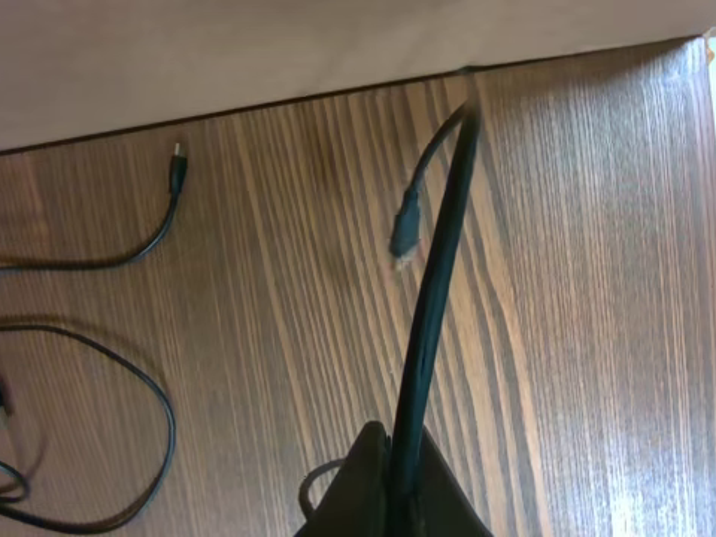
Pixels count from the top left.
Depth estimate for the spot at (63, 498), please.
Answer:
31.5cm
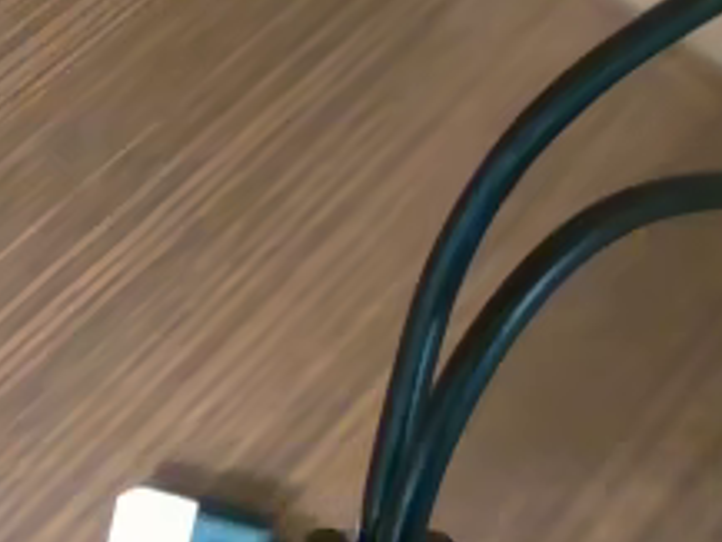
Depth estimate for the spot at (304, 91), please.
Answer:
25.5cm
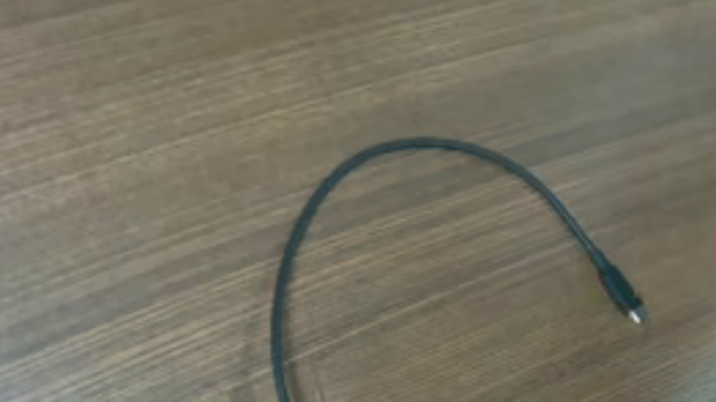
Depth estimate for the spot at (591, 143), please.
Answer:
45.2cm
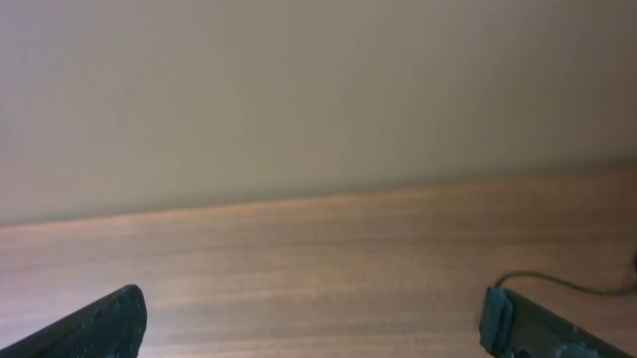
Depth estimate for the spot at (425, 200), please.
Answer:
55.9cm
